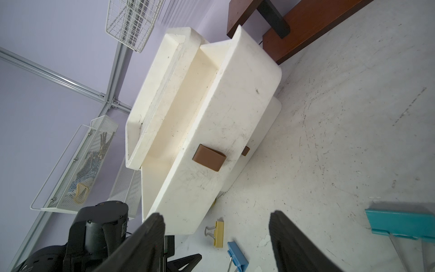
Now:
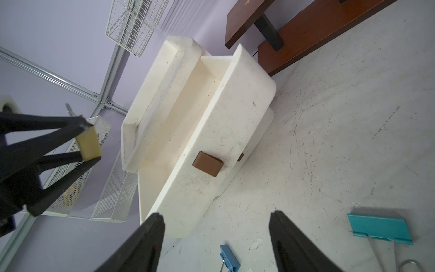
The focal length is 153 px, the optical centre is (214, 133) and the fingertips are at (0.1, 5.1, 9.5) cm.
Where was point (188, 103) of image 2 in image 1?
[189, 96]
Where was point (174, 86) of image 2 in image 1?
[173, 78]
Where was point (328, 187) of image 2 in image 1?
[342, 181]
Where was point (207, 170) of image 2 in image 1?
[209, 165]
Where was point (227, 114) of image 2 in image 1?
[227, 103]
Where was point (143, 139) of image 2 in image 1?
[144, 135]
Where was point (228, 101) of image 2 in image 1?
[228, 89]
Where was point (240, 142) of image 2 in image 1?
[243, 134]
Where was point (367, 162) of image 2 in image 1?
[387, 152]
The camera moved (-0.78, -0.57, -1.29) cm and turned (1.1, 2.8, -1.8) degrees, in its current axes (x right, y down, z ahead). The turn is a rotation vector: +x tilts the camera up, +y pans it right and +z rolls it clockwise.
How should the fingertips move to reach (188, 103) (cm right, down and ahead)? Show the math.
In image 1: (189, 96)
Lens distortion: small
Without the rotation = (189, 96) rotated by (-1.1, -2.8, 1.8) degrees = (183, 98)
Parallax in x = 183 - 188 = -5 px, too small to triangulate
Depth by eye ≈ 28.8 cm
Right of the camera ≈ -5.0 cm
Down from the camera ≈ -5.3 cm
Offset = (right, down, depth) - fingertips = (-5.0, -5.3, 28.8) - (0.1, 5.1, 9.5) = (-5.1, -10.4, 19.3) cm
Between the fingers? no
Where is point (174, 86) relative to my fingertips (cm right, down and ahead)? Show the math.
In image 1: (173, 78)
Lens distortion: small
Without the rotation = (173, 78) rotated by (-1.1, -2.8, 1.8) degrees = (167, 79)
Parallax in x = 167 - 174 = -7 px, too small to triangulate
Depth by eye ≈ 26.1 cm
Right of the camera ≈ -7.0 cm
Down from the camera ≈ -7.5 cm
Offset = (right, down, depth) - fingertips = (-7.0, -7.5, 26.1) - (0.1, 5.1, 9.5) = (-7.1, -12.6, 16.6) cm
Between the fingers? no
